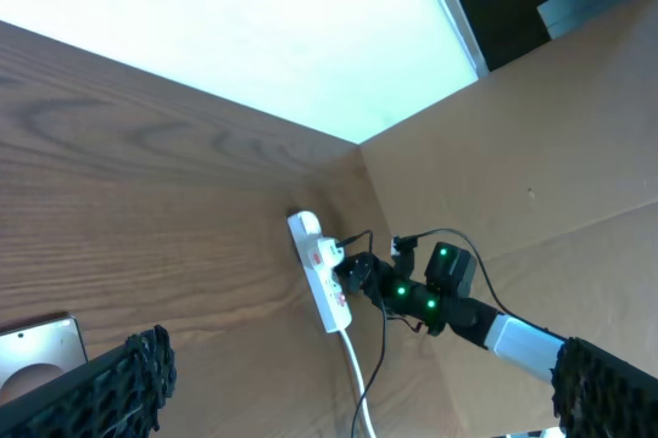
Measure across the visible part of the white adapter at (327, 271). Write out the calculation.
True size ≈ 20.2 cm
Endpoints: (307, 212), (347, 326)
Size in the image = √((347 - 307)² + (326 - 212)²) = 121 px
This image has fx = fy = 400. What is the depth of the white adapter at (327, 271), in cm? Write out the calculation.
Depth = focal length · true size / size in the image = 400 · 20.2 / 121 = 66.8 cm
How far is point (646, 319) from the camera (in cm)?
79.4
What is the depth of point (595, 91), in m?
0.83
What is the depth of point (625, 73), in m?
0.80
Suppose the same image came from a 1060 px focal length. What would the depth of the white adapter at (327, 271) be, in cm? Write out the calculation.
Depth = focal length · true size / size in the image = 1060 · 20.2 / 121 = 177.0 cm
